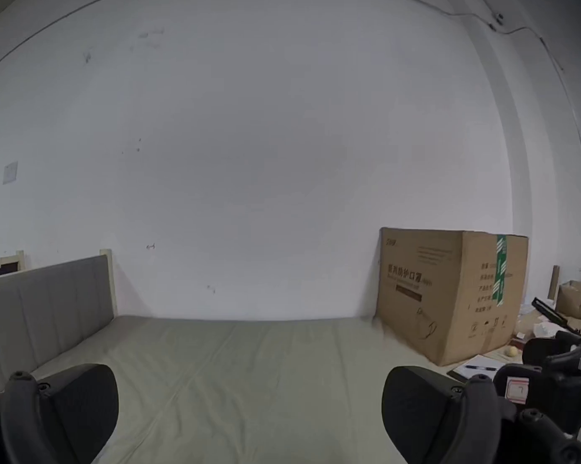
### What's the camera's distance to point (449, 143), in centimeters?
135.2cm

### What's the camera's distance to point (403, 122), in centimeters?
130.2cm

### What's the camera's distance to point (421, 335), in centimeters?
84.9cm

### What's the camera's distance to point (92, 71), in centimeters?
100.5cm

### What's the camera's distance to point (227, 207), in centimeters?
117.1cm

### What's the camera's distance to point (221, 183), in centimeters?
116.5cm

